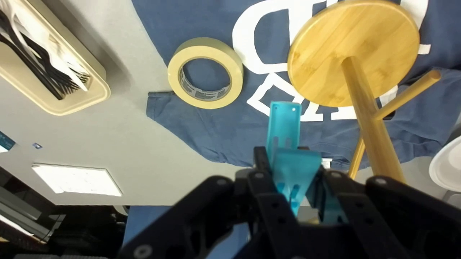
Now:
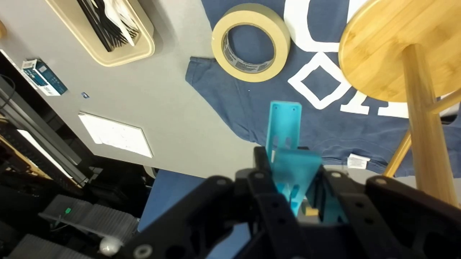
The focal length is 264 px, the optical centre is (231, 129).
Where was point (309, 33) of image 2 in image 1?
[259, 57]
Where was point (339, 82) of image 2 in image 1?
[293, 97]
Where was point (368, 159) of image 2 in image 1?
[330, 160]
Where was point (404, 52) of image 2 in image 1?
[343, 64]
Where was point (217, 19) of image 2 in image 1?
[170, 56]
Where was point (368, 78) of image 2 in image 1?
[318, 90]
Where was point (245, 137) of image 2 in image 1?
[215, 160]
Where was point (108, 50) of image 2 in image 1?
[59, 98]
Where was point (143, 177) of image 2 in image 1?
[112, 214]
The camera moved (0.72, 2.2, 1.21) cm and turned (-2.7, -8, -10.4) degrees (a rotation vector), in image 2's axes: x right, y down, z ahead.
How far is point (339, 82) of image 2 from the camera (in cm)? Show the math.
Same point in image 1: (293, 97)
Lens distortion: small
Corrected for the turn = (293, 97) rotated by (2.7, 8, 10.4) degrees = (340, 98)
Parallax in y = 98 - 82 = 16 px
Pixels from centre = 98 - 129 = -31 px
Depth = (focal length * move down - pixels from centre * move ahead) / parallax = (264 * 2.2 - (-31) * 1.21) / 16 = (580.8 - (-37.51)) / 16 = 618.31 / 16 = 38.6 cm
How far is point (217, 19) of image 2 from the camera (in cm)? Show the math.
Same point in image 1: (170, 56)
Lens distortion: small
Corrected for the turn = (170, 56) rotated by (2.7, 8, 10.4) degrees = (222, 37)
Parallax in y = 37 - 19 = 18 px
Pixels from centre = 37 - 129 = -92 px
Depth = (focal length * move down - pixels from centre * move ahead) / parallax = (264 * 2.2 - (-92) * 1.21) / 18 = (580.8 - (-111.32)) / 18 = 692.12 / 18 = 38.5 cm
